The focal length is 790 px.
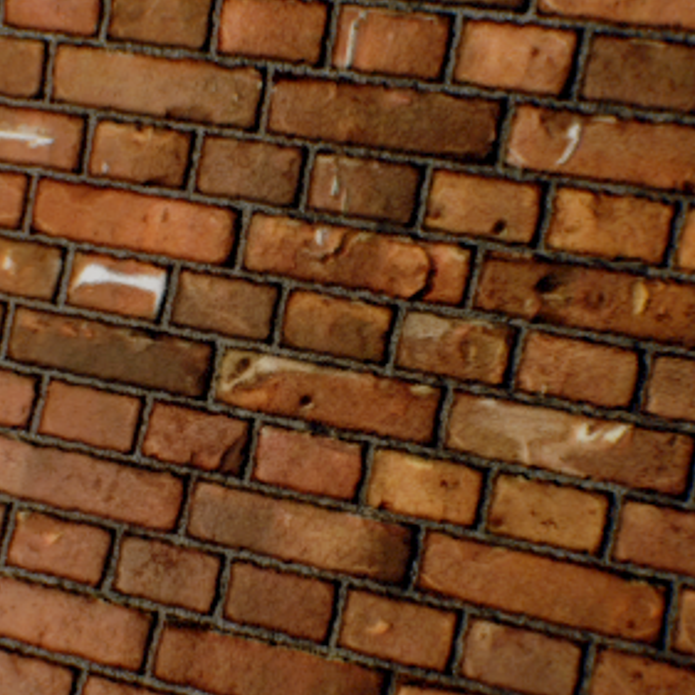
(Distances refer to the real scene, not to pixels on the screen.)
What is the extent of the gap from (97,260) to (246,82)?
12.5 inches

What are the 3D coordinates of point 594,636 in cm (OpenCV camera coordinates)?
(30, 36, 100)

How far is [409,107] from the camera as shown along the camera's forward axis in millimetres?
1061

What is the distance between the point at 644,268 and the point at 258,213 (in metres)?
0.50

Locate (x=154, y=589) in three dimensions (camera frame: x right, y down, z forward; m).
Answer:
(-0.26, 0.33, 1.02)

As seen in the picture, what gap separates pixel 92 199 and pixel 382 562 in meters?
0.64

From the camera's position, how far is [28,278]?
3.59 feet

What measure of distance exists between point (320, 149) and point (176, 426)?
42cm

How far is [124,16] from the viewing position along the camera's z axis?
3.54ft

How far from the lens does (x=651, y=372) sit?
1.05 metres

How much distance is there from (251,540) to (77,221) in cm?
51

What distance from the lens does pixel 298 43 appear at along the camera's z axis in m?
1.06

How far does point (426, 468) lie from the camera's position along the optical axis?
41.2 inches

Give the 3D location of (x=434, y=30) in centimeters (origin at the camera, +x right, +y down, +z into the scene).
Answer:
(10, -40, 105)

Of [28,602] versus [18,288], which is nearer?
[28,602]

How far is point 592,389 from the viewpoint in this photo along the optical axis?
1.05 meters

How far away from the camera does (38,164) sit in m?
1.10

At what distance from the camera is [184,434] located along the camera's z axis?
1.06 m

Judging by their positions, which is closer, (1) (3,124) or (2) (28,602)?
(2) (28,602)

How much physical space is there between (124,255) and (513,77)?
1.84 feet
